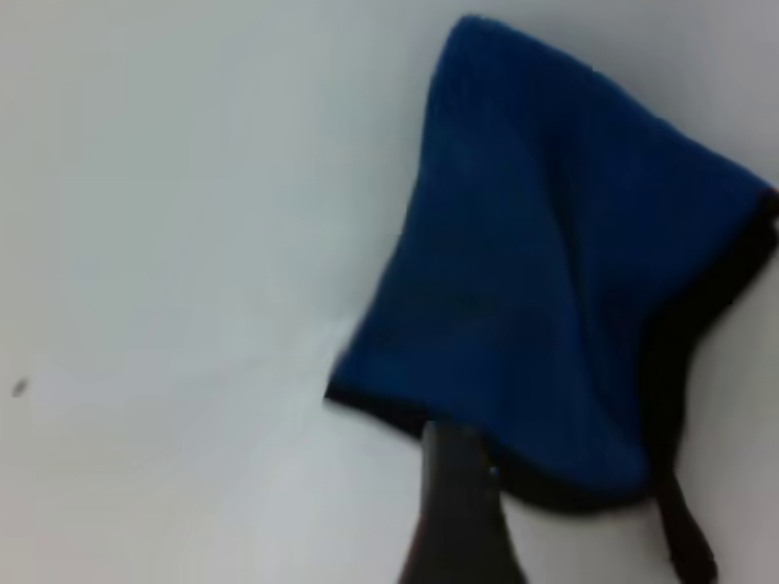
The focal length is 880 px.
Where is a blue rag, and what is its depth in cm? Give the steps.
Location: (580, 241)
Edges: (499, 468), (672, 128)
Apparent size = √((672 - 499)² + (468 - 128)²) = 381 px
True size ≈ 10.5 cm
Distance = focal length × true size / apparent size = 880 × 10.5 / 381 = 24.3 cm
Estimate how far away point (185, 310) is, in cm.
26.0
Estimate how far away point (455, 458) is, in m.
0.112
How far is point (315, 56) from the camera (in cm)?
24.4
